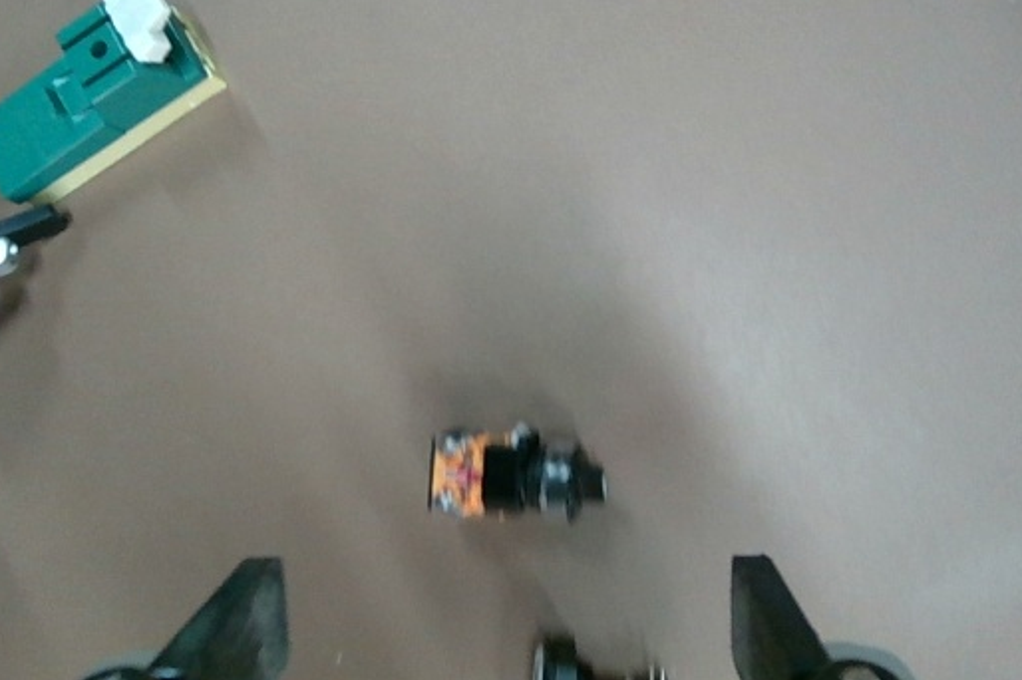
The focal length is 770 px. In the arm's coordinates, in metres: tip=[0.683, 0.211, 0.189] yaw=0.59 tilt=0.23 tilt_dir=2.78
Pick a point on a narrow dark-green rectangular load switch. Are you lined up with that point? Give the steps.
Narrow dark-green rectangular load switch: pixel (134, 70)
Where the gripper would land: (583, 467)
Offset right in the picture ≈ -0.201 m
Offset up in the picture ≈ 0.183 m
Picture right, in the arm's axes = (cos(yaw), sin(yaw)) = (cos(0.59), sin(0.59)) = (0.831, 0.556)
Picture up, in the arm's axes = (-sin(yaw), cos(yaw)) = (-0.556, 0.831)
Move = offset right * picture right + offset up * picture up = -0.201 * (0.831, 0.556) + 0.183 * (-0.556, 0.831) = (-0.269, 0.040) m
Goal = tip + move = (0.683, 0.211) + (-0.269, 0.040) = (0.414, 0.251) m
Length of the move = sqrt((-0.269)^2 + 0.040^2) = 0.272 m
Lined up (within 0.02 m)? 0.272 >= 0.02, so no
